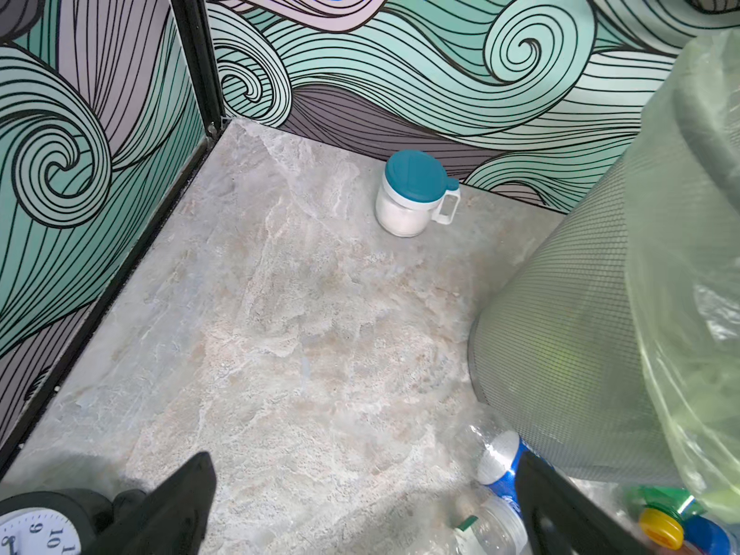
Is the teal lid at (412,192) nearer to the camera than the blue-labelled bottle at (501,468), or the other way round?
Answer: The blue-labelled bottle
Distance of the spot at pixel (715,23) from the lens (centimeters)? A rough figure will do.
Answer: Approximately 37 cm
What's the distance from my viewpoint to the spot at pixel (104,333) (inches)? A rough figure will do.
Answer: Approximately 12 in
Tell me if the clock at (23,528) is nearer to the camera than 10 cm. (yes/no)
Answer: No
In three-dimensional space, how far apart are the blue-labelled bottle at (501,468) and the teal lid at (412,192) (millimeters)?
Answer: Approximately 291 mm
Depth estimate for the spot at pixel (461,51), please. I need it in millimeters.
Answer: Approximately 427 mm
